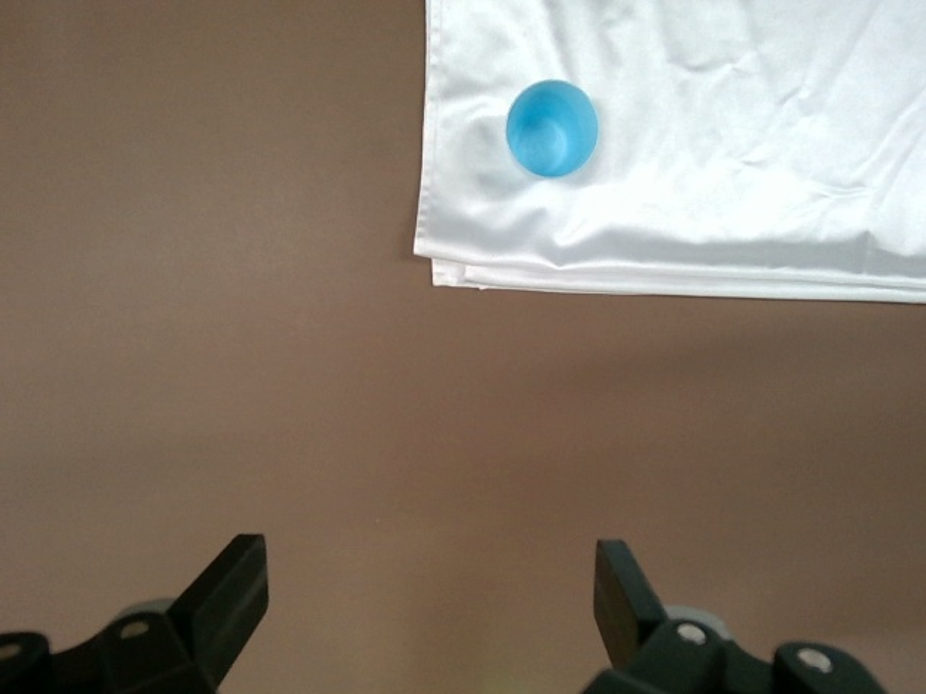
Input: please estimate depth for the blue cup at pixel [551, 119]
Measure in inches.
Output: 19.0 in
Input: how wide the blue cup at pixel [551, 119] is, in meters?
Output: 0.078 m
